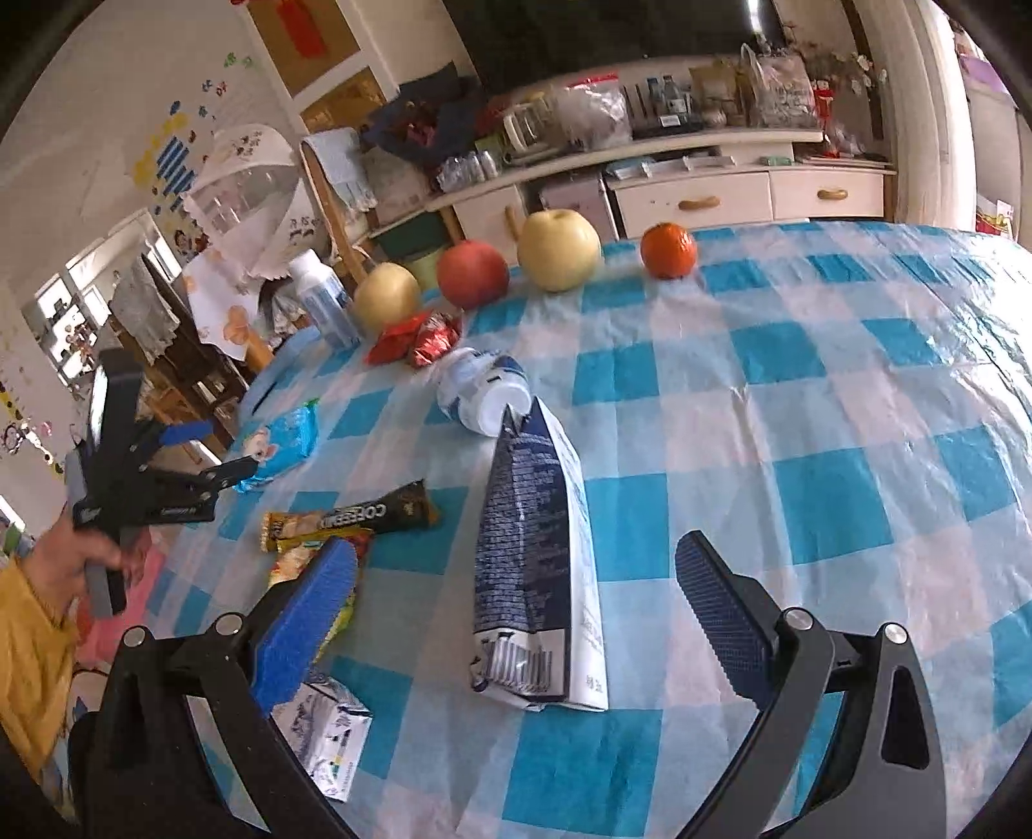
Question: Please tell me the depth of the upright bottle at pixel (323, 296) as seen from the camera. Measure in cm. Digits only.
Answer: 40.8

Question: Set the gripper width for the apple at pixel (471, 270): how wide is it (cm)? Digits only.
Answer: 7.3

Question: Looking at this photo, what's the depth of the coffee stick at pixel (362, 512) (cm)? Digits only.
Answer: 22.5

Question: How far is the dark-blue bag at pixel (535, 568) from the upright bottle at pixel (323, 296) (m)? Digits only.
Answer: 0.419

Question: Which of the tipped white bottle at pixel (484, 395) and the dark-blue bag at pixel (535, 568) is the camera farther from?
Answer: tipped white bottle

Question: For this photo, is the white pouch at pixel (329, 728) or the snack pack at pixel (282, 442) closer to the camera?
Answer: white pouch

